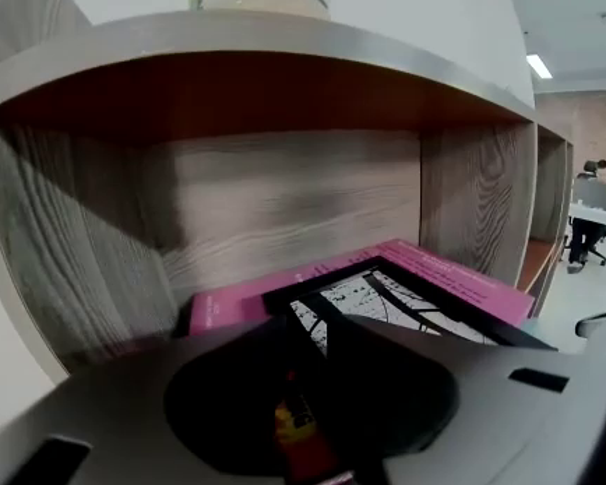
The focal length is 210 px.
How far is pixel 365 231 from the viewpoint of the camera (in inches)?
9.01

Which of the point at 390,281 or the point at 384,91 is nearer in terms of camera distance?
the point at 384,91

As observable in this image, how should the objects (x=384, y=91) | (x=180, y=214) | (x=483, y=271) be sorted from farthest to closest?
(x=483, y=271)
(x=180, y=214)
(x=384, y=91)

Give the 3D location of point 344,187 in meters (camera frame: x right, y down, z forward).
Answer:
(0.041, -0.054, 0.202)

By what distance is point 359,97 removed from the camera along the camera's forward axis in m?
0.084

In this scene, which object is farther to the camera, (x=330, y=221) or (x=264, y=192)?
(x=330, y=221)

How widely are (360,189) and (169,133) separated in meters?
0.177

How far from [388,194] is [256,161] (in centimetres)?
15.2

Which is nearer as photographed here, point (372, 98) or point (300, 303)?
point (372, 98)

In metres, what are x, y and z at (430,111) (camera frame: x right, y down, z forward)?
(0.086, -0.086, 0.110)

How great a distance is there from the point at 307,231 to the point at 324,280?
4.9cm

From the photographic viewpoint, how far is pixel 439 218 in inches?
9.20

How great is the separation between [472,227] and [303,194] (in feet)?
0.618

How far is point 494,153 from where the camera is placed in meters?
0.146

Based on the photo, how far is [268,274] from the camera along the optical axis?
0.664ft

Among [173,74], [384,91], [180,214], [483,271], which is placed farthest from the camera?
[483,271]

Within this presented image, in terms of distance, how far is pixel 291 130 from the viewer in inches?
6.45

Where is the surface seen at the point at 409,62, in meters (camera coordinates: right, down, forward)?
(0.036, -0.060, 0.051)

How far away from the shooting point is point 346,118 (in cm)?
13.1

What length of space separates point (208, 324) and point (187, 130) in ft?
0.464

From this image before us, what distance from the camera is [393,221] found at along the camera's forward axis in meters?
0.241

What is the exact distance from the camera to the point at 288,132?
0.166 meters

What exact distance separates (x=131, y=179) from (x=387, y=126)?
8.82 inches
